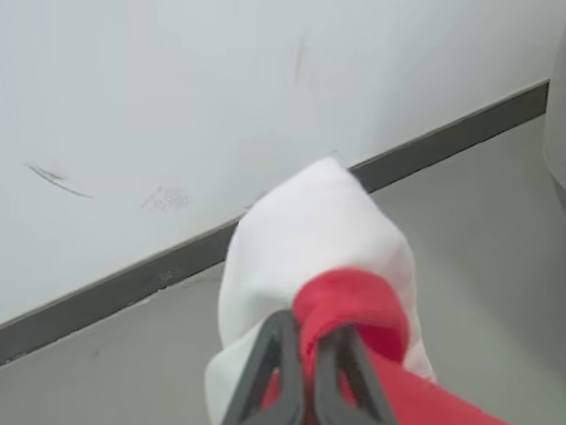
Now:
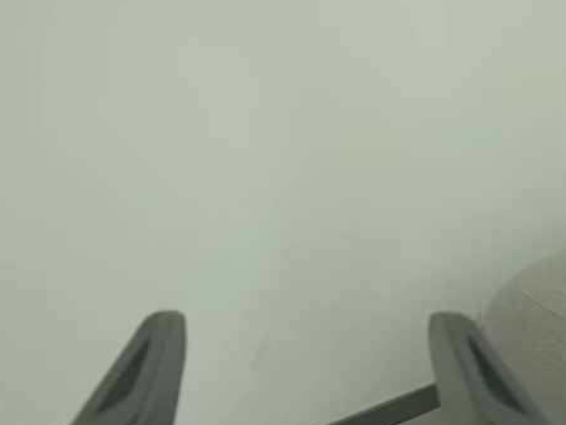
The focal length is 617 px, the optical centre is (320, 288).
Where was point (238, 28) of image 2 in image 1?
out of view
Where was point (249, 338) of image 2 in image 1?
[280, 38]
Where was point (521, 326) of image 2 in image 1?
out of view
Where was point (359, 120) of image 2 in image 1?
out of view
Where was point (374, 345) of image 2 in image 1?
[436, 46]
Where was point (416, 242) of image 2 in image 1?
out of view
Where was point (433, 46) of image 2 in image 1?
out of view
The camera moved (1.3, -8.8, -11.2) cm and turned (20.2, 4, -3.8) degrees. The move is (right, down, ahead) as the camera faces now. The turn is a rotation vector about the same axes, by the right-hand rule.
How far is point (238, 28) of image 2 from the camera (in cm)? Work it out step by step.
Match in image 1: out of view, so can't triangulate
Estimated depth ≈ 61.9 cm
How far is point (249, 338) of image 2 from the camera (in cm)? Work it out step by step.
Match in image 1: (280, 38)
Lens distortion: small
Without the rotation = (280, 38) rotated by (-20.2, -4, 3.8) degrees = (249, 264)
Parallax in y = 264 - 338 = -74 px
Pixels from centre = 264 - 288 = -24 px
Depth = (focal length * move down - pixels from centre * move ahead) / parallax = (617 * (-8.8) - (-24) * (-11.2)) / (-74) = (-5429.6 - 268.8) / (-74) = -5698.4 / (-74) = 77.0 cm
